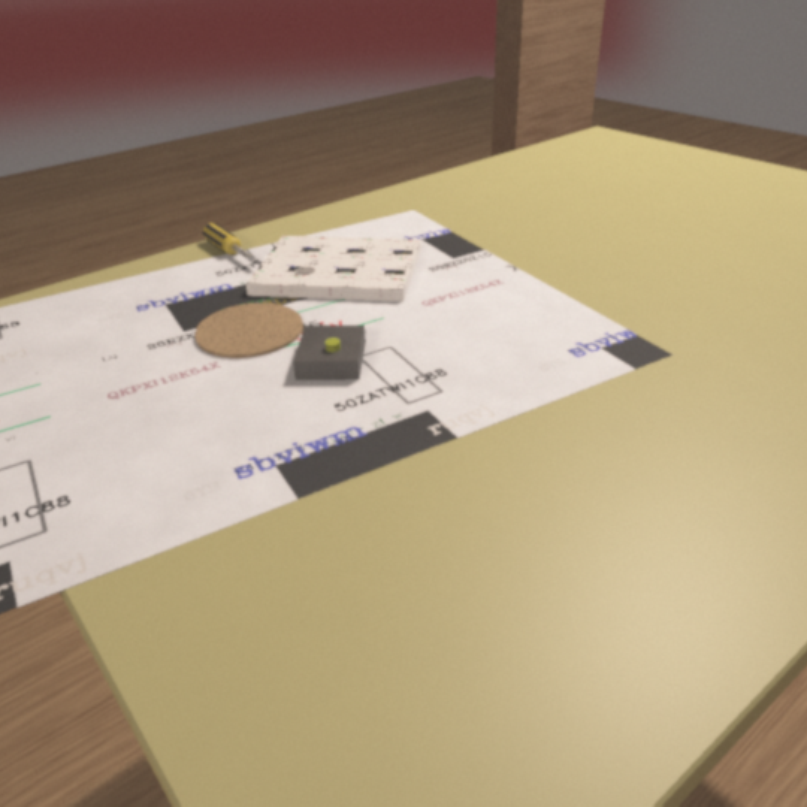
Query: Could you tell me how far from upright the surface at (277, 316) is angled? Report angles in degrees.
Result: ~90 degrees
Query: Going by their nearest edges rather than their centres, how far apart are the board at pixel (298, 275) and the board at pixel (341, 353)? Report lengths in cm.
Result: ~8 centimetres
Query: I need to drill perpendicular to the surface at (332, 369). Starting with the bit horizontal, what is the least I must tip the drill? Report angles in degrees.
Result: ~1 degree
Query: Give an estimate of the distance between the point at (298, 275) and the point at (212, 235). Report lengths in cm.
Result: ~16 centimetres
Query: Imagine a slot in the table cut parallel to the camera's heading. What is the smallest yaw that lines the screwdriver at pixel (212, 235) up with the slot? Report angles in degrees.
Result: ~35 degrees
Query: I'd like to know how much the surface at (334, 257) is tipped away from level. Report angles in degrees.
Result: ~0 degrees
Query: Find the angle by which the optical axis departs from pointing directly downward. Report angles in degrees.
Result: ~56 degrees
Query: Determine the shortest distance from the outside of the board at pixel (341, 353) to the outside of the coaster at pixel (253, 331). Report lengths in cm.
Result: ~1 centimetre
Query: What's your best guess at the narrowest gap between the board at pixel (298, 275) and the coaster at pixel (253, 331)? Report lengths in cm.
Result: ~2 centimetres
